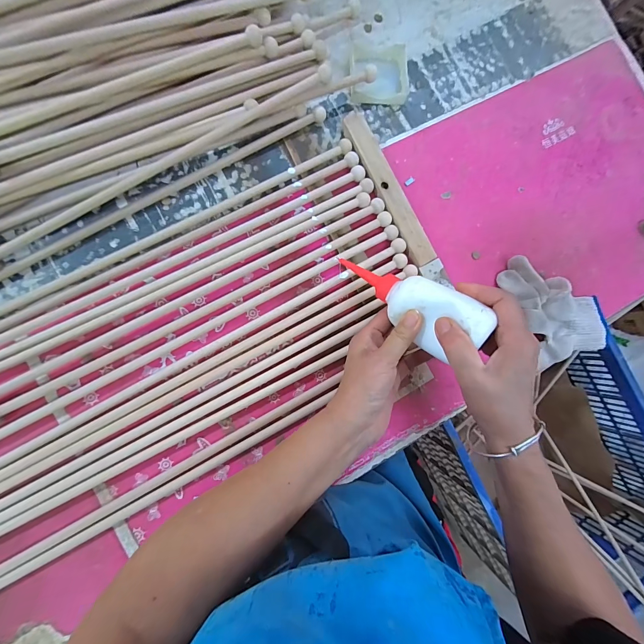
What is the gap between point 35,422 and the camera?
13.02 inches

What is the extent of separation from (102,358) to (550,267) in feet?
1.91

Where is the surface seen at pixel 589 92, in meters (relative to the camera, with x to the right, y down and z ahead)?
(0.394, -0.339, 0.457)

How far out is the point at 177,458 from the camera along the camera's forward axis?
0.35m

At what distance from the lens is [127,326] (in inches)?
13.97

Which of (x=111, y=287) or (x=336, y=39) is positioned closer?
(x=111, y=287)

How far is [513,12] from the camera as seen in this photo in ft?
1.49

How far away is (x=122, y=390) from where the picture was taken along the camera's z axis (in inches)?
13.73

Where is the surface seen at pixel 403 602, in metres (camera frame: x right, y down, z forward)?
(0.047, 0.163, 0.180)

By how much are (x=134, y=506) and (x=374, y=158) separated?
495mm

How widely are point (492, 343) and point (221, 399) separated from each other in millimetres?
294

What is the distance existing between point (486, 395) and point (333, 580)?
0.587ft

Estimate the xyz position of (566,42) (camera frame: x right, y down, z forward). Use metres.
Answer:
(0.363, -0.416, 0.460)

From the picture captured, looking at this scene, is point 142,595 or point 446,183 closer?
point 142,595

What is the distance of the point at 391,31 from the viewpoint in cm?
42.7

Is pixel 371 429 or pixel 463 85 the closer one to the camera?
pixel 371 429

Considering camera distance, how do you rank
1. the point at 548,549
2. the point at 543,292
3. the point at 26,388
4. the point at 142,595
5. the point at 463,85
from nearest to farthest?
1. the point at 142,595
2. the point at 548,549
3. the point at 26,388
4. the point at 543,292
5. the point at 463,85

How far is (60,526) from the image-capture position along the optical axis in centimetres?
33.0

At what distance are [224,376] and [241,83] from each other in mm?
356

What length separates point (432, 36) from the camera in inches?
17.20

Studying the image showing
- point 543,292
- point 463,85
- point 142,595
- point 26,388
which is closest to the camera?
point 142,595

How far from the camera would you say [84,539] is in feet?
1.08

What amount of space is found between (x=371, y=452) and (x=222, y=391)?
19.5cm
